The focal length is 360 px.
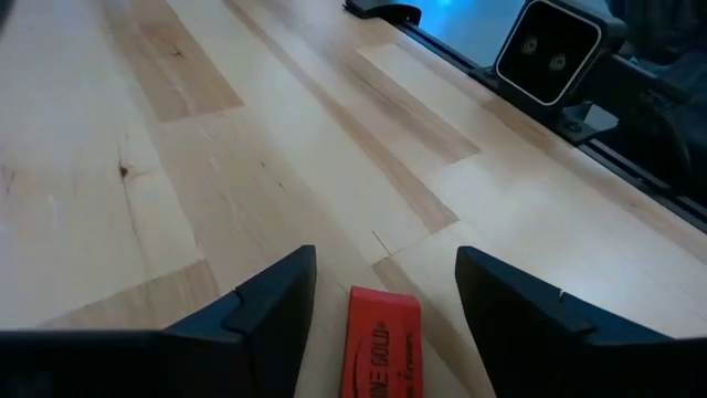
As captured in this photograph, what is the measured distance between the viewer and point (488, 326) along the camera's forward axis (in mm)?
86

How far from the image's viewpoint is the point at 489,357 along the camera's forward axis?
85 mm

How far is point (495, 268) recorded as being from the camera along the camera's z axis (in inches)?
3.44

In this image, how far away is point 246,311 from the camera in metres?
0.067

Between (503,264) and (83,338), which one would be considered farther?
(503,264)

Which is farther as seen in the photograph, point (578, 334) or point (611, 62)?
point (611, 62)

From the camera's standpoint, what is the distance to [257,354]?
2.41 inches

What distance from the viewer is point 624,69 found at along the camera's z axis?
0.185 metres

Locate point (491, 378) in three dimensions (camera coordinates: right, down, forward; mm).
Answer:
(33, 42, 86)

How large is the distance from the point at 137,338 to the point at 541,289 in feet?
0.241

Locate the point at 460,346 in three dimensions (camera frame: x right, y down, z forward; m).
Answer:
(0.035, 0.048, 0.119)

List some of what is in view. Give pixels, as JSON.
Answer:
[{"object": "small red eraser", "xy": [383, 343]}]

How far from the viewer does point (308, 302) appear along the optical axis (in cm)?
9.5

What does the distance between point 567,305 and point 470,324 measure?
0.033 m

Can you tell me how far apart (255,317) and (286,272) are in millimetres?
22

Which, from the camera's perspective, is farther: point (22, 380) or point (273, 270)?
point (273, 270)

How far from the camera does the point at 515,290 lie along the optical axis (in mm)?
74
